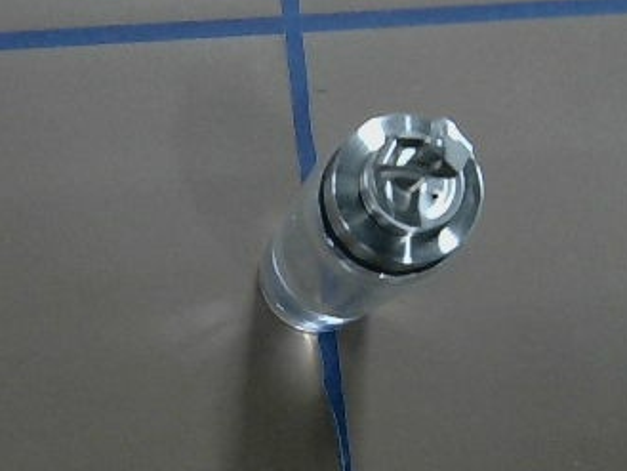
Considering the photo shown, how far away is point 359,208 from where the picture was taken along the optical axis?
0.296 m

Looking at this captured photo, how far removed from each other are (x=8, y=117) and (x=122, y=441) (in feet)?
0.571

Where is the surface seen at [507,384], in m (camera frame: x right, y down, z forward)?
(0.099, 0.077, 0.466)

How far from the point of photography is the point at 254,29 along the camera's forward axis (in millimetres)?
475

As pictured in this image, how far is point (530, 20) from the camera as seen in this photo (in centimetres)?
50.9

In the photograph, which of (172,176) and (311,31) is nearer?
(172,176)

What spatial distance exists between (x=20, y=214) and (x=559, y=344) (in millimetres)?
286

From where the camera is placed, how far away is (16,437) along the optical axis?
0.410m

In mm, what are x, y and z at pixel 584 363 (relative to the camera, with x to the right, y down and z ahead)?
(140, 67, 477)

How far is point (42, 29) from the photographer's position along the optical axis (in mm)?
451

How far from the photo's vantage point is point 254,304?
446 mm

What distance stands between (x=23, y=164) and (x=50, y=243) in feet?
0.140

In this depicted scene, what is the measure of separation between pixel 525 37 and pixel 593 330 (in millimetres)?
164

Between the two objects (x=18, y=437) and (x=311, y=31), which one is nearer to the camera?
(x=18, y=437)

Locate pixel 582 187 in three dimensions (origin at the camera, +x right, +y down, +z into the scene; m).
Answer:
(0.143, -0.025, 0.496)

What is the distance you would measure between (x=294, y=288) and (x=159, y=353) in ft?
0.286

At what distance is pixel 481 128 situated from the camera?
1.608 feet

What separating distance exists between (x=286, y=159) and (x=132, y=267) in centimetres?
9.9

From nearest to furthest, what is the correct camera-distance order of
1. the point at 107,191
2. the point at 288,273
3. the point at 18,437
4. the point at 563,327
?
the point at 288,273 < the point at 18,437 < the point at 107,191 < the point at 563,327

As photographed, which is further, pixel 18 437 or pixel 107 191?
pixel 107 191

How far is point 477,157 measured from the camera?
0.487 m

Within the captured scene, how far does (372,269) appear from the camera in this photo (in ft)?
1.006

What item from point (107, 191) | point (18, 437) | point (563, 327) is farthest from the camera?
point (563, 327)
